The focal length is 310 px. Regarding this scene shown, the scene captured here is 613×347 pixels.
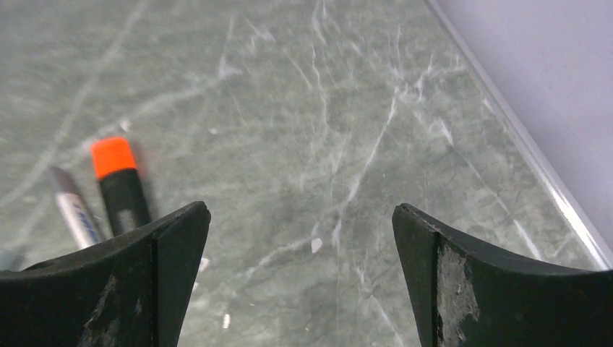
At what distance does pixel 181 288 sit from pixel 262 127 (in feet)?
0.588

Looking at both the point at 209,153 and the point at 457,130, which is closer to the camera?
the point at 209,153

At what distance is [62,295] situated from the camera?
0.063m

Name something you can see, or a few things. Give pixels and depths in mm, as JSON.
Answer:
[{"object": "bare desk", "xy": [347, 108], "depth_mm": 296}, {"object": "grey cap", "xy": [61, 181], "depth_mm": 234}, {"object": "orange cap", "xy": [112, 155], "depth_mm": 235}]

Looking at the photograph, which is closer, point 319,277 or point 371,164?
point 319,277

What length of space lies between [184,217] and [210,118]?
0.566ft

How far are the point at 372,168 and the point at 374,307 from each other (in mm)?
109

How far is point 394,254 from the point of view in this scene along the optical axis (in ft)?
0.729

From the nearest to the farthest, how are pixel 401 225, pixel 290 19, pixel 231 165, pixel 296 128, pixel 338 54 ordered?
1. pixel 401 225
2. pixel 231 165
3. pixel 296 128
4. pixel 338 54
5. pixel 290 19

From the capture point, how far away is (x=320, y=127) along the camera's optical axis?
0.925ft

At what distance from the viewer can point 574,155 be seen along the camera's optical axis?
28.9 cm

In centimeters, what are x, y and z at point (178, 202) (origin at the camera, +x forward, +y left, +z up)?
(23.5, 10.1, -2.3)

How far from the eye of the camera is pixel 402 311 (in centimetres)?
20.2

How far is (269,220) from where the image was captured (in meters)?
0.231

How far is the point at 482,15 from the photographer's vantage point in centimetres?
38.6

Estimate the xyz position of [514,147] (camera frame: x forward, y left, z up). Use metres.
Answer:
(0.282, -0.183, 0.022)

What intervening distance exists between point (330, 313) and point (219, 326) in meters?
0.069

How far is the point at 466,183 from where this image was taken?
25.8 cm
